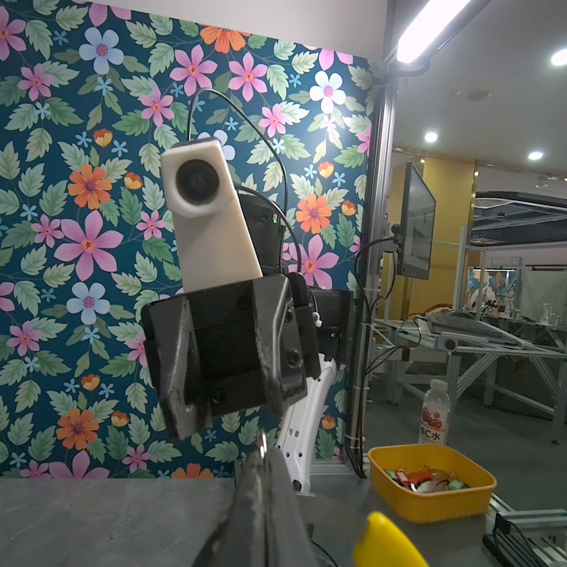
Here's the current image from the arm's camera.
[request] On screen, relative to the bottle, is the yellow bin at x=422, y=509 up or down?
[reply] down
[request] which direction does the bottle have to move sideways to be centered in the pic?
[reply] left
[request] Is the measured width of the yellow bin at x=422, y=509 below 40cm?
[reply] Yep.
